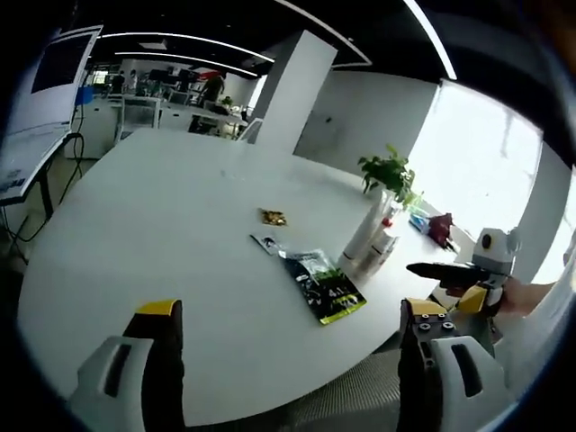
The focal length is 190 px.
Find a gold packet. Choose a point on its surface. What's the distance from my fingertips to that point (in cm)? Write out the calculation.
Where the fingertips would meet: at (288, 289), depth ≈ 12.4 cm
Gold packet: at (272, 217), depth ≈ 46.5 cm
Ahead = object depth - fingertip depth = 46.5 - 12.4 = 34.1 cm
Right of the fingertips ≈ -4.5 cm
Down from the fingertips ≈ -4.6 cm
Straight-line distance = sqrt(ahead^2 + right^2 + down^2) = sqrt(34.1^2 + (-4.5)^2 + (-4.6)^2) = 34.7 cm
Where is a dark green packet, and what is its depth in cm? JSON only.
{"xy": [325, 286], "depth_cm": 31.8}
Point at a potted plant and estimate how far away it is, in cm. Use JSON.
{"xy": [389, 171], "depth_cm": 96.1}
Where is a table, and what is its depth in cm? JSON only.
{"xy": [161, 225], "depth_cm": 28.8}
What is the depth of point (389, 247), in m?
0.334
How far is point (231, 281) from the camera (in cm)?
26.1
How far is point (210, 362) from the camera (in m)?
0.147
